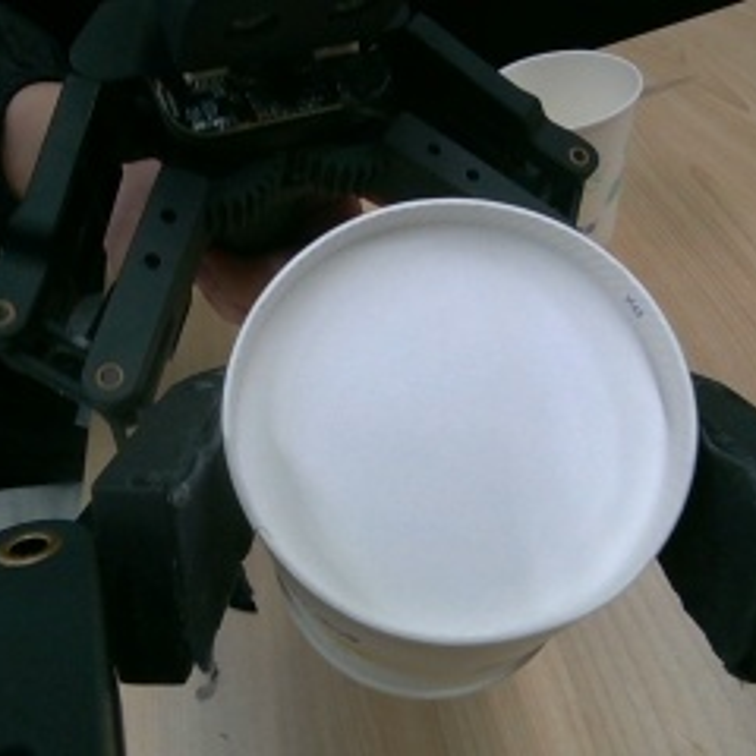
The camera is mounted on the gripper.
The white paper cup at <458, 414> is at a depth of 8 cm.
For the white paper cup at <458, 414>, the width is 5 cm.
